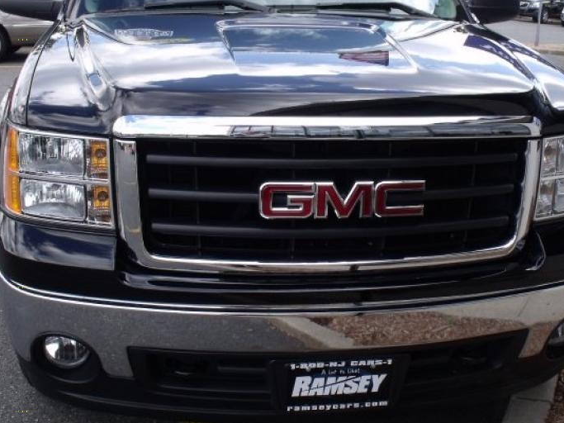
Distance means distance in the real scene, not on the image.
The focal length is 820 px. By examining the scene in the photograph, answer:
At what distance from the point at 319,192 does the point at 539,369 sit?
1005 millimetres

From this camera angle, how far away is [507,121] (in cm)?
241

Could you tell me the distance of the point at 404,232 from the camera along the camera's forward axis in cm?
238

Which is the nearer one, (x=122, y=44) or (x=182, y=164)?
(x=182, y=164)

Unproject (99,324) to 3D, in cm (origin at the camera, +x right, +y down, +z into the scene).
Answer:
(-51, 32, 231)

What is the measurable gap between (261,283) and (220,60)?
2.44 feet

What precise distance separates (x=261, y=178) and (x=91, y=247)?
1.70 ft

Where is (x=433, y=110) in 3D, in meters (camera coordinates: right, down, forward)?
(0.44, -0.29, 2.36)

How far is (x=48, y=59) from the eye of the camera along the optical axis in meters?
2.78

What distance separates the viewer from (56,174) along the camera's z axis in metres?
2.34

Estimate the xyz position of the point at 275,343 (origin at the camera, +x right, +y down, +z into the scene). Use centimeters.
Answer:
(-2, 37, 230)

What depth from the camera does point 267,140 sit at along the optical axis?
2238 mm

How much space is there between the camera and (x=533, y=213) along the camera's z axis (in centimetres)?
251

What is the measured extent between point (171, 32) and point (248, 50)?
469 millimetres

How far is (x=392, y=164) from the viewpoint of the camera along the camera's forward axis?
90.7 inches

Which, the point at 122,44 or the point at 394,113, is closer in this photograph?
the point at 394,113

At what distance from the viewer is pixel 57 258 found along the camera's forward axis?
2318 millimetres

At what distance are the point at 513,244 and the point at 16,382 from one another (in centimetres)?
205

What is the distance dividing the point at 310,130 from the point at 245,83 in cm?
27

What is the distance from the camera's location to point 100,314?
2295 mm
